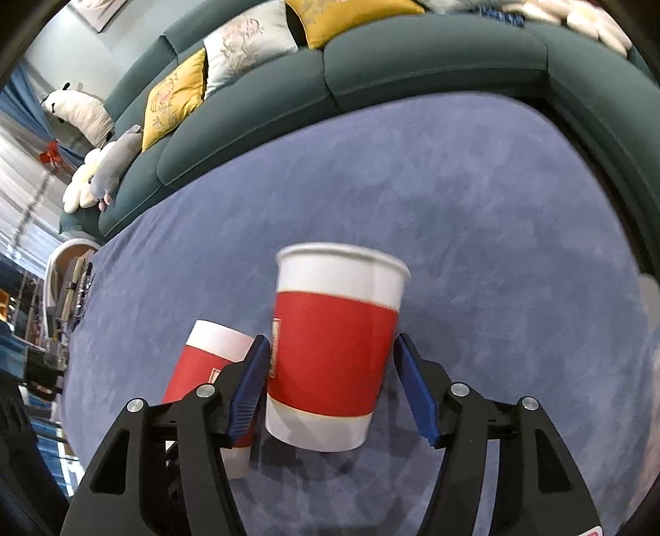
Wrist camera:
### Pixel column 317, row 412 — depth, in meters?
around 0.094m

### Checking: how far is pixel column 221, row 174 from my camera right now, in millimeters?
around 302mm

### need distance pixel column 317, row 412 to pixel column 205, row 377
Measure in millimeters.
around 67mm

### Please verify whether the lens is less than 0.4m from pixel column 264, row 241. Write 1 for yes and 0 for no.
1

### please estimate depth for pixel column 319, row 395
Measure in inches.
around 3.7in

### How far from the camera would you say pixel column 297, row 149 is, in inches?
around 10.1in

